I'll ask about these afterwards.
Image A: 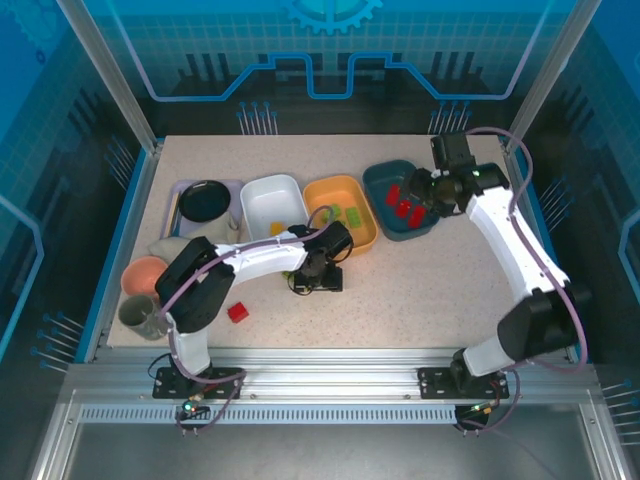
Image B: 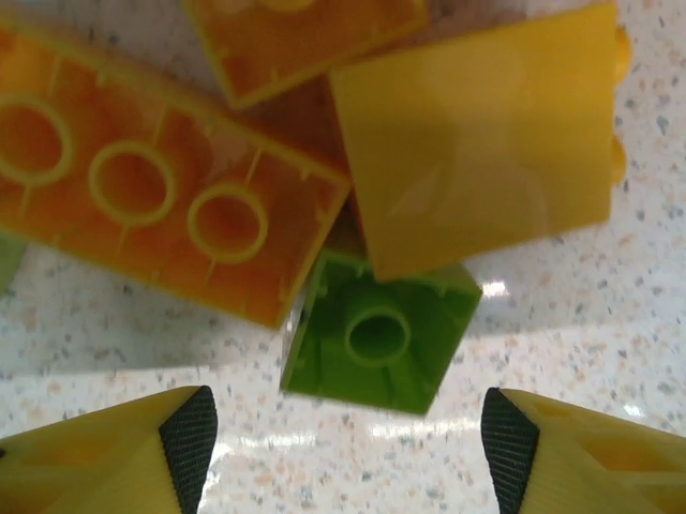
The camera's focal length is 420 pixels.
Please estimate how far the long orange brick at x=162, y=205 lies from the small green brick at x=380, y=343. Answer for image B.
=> 4.9 cm
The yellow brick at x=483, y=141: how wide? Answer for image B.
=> 3.8 cm
